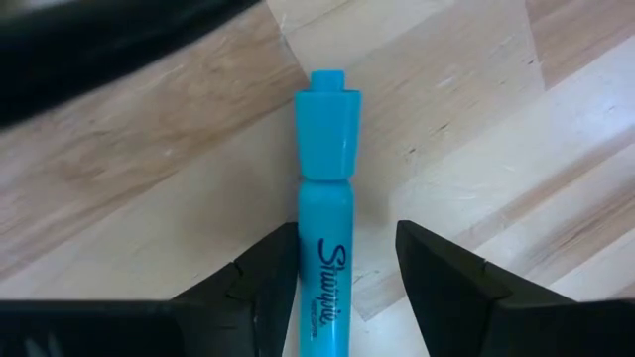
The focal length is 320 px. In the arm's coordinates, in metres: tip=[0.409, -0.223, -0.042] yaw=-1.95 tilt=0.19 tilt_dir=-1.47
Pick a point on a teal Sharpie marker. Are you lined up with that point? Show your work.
Teal Sharpie marker: pixel (326, 199)
Where the gripper would land: (349, 237)
Gap right in the image ≈ -0.011 m
Gap up in the image ≈ 0.019 m
Image right, in the arm's axes = (cos(yaw), sin(yaw)) = (cos(-1.95), sin(-1.95)) = (-0.370, -0.929)
Image up, in the arm's axes = (-sin(yaw), cos(yaw)) = (0.929, -0.370)
Move = gap right · image right + gap up · image up = -0.011 · (-0.370, -0.929) + 0.019 · (0.929, -0.370) = (0.022, 0.003) m
Target = tip + move = (0.409, -0.223) + (0.022, 0.003) = (0.431, -0.220) m
Length of the move = √(0.022² + 0.003²) = 0.022 m
Lined up (within 0.02 m)? 0.022 ≥ 0.02, so no
